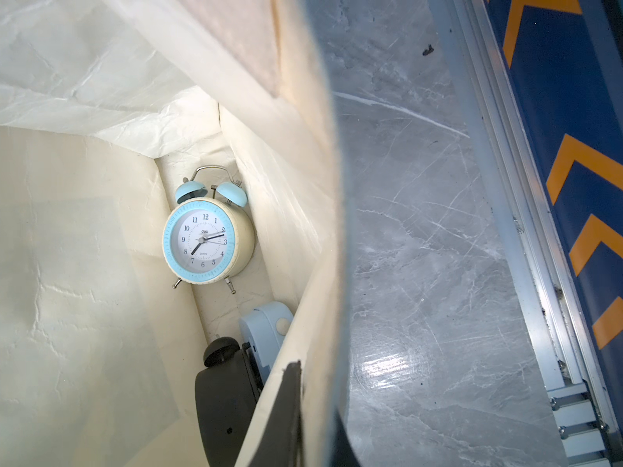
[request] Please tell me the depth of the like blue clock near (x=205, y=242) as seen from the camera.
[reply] 27.2 cm
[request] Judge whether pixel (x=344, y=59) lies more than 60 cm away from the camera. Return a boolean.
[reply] false
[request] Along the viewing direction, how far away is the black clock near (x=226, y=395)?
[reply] 21.6 cm
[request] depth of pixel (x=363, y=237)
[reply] 30.4 cm
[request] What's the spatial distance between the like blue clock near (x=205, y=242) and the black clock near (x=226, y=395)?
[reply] 13.5 cm
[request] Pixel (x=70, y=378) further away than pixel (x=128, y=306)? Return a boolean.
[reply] false
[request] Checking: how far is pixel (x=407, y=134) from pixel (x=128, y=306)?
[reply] 34.8 cm
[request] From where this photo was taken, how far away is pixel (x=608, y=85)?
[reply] 23.8 cm
